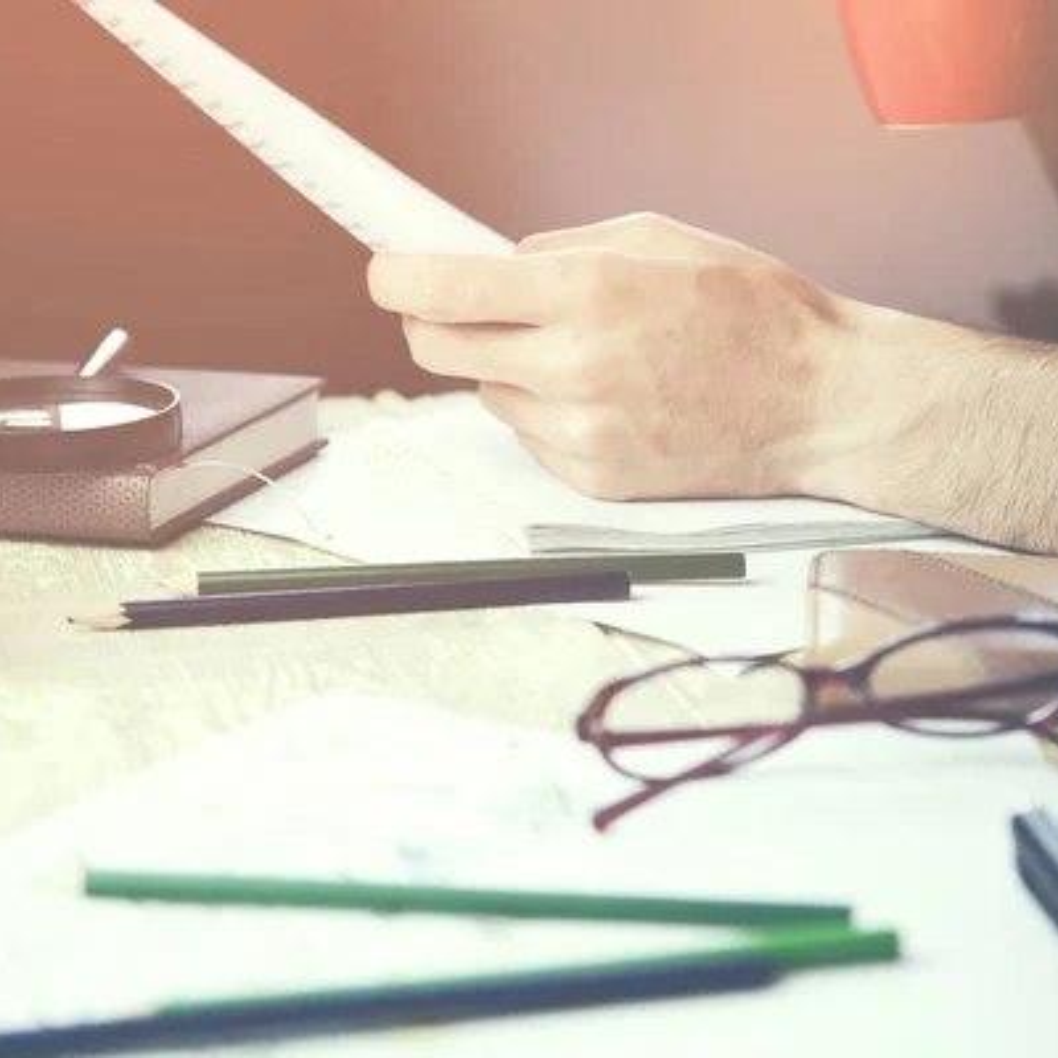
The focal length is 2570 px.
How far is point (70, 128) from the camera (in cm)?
109.7
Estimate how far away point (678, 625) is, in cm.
73.8
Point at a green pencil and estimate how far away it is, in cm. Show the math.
Pixel: (456, 897)
Edges: (85, 882), (847, 919)
Span in the image = √((847 - 85)² + (919 - 882)²) = 763 px
Actual span ≈ 16.2 cm
Depth = focal length · actual span / span in the image = 2570 · 16.2 / 763 = 54.6 cm
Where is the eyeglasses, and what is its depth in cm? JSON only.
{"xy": [847, 691], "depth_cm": 62.0}
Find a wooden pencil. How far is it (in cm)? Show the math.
Pixel: (464, 569)
Edges: (173, 585), (744, 559)
Span in the image = √((744 - 173)² + (585 - 559)²) = 572 px
Actual span ≈ 17.2 cm
Depth = focal length · actual span / span in the image = 2570 · 17.2 / 572 = 77.3 cm
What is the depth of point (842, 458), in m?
0.878
